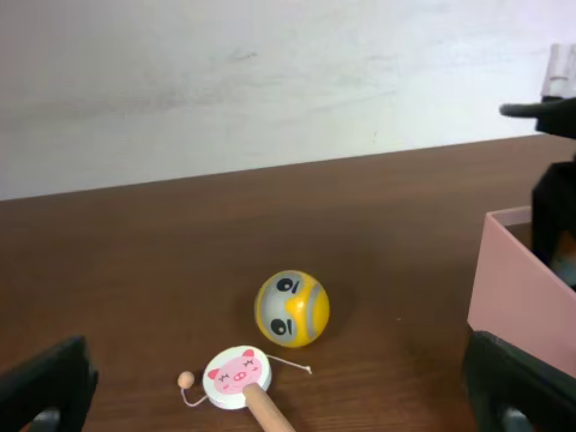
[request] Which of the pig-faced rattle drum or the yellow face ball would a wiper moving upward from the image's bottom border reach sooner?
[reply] The pig-faced rattle drum.
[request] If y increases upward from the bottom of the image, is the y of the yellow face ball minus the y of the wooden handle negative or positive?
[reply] Positive.
